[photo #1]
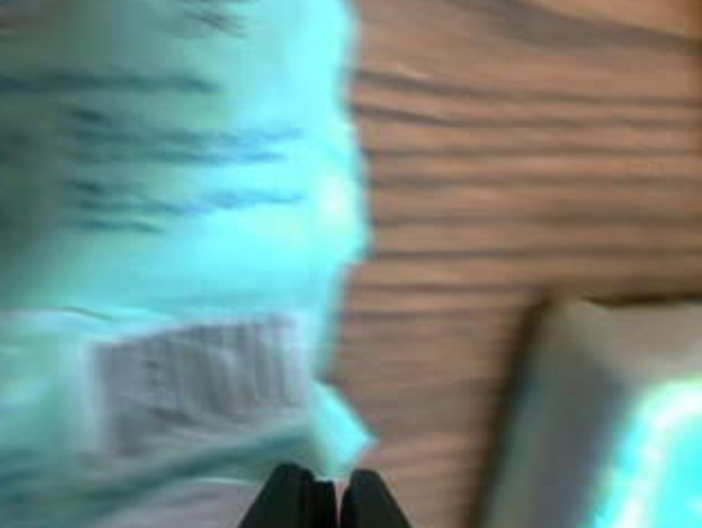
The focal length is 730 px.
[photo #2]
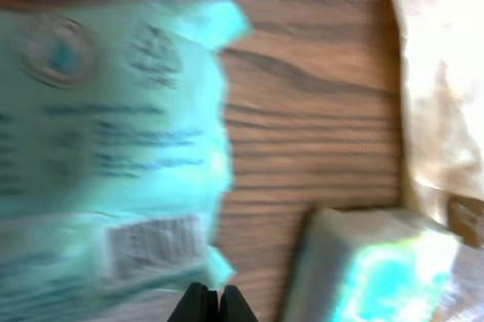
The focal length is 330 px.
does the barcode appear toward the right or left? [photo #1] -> left
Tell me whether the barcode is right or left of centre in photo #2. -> left
